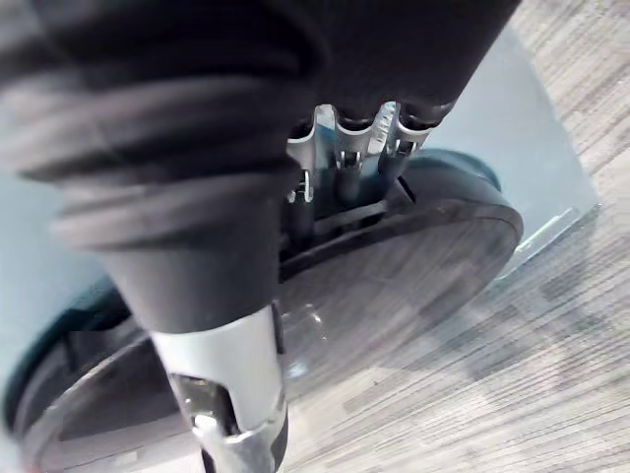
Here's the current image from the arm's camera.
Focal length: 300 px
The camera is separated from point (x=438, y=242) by 7 inches.
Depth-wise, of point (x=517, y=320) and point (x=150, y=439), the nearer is point (x=150, y=439).
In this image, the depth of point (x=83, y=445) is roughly 6 inches.
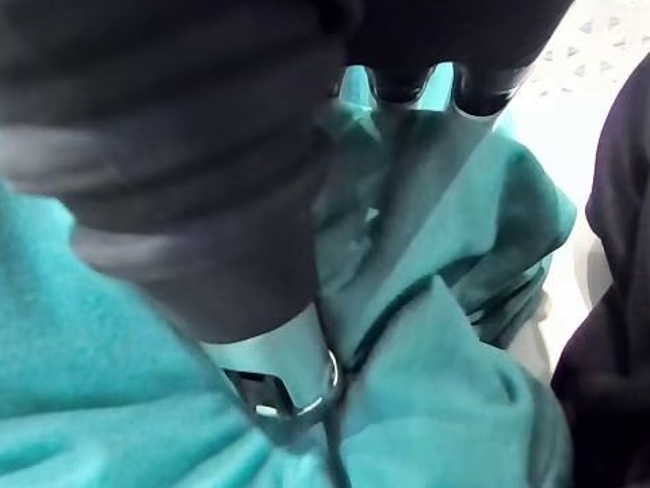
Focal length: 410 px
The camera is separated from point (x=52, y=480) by 3 inches.
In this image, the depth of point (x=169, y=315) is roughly 3 inches.
